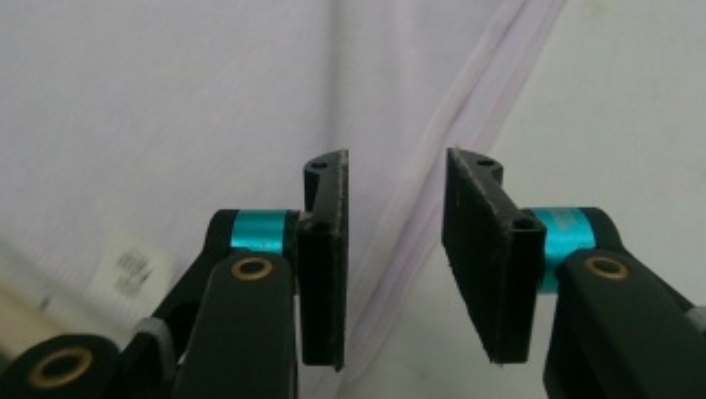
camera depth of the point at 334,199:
0.08m.
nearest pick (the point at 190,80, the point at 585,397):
The point at 585,397.
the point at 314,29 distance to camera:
0.21m.
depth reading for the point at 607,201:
0.14m.
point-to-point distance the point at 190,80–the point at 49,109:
0.07m.
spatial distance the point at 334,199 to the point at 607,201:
0.10m.
